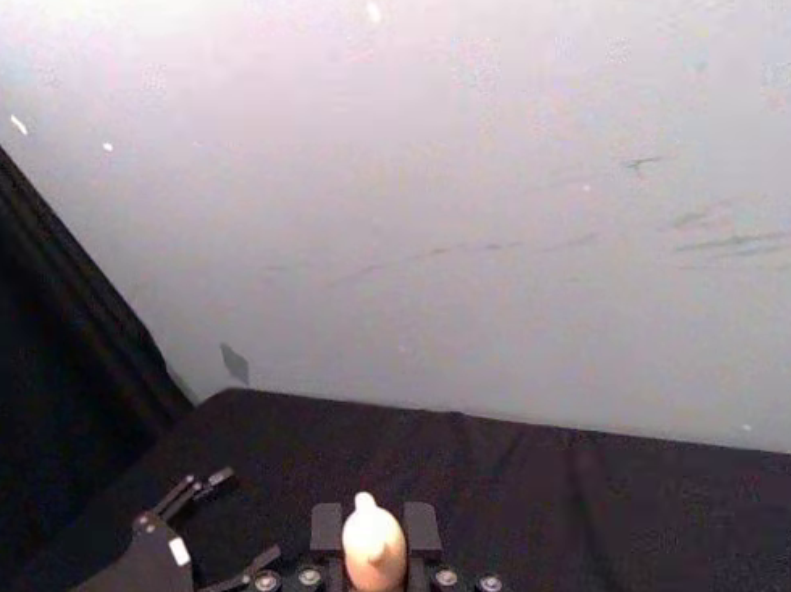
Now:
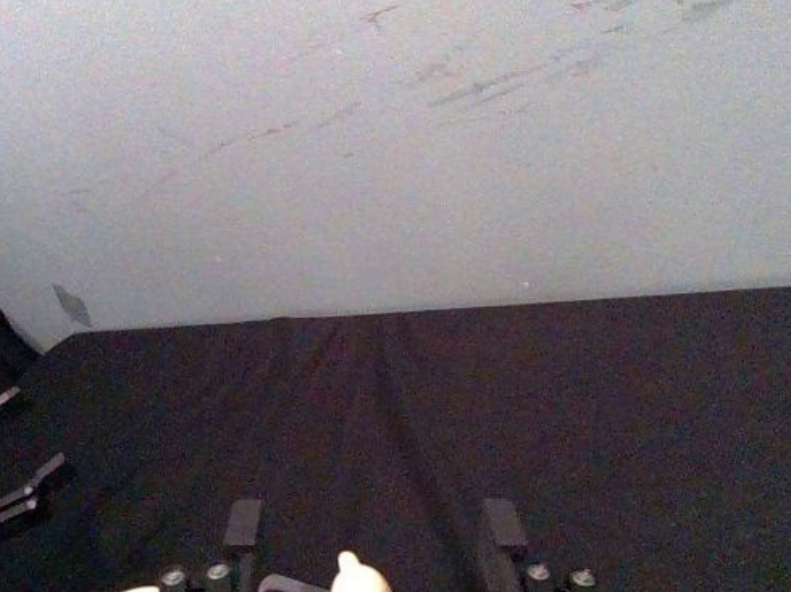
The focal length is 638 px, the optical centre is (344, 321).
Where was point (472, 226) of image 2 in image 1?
[695, 364]
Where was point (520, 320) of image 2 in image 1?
[739, 465]
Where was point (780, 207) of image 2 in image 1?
out of view
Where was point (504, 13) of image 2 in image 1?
[784, 179]
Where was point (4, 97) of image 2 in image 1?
[224, 182]
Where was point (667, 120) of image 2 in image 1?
out of view
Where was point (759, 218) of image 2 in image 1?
out of view
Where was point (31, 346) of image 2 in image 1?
[184, 392]
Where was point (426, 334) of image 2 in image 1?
[626, 462]
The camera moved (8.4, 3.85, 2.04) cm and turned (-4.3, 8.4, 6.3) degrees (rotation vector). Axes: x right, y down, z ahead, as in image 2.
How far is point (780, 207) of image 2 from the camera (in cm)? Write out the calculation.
In image 1: out of view, so can't triangulate
Depth ≈ 33.0 cm
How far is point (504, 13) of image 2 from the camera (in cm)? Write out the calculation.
In image 1: (784, 179)
Lens distortion: small
With the camera's turn undone = (784, 179) rotated by (4.3, -8.4, -6.3) degrees = (646, 102)
Shift in x = 646 - 504 = 142 px
Pixels from centre = 646 - 344 = 302 px
Depth = (focal length · move right - pixels from centre · move ahead) / shift = (638 · 8.4 - 302 · 2.04) / 142 = (5359.2 - 616.08) / 142 = 4743.12 / 142 = 33.4 cm
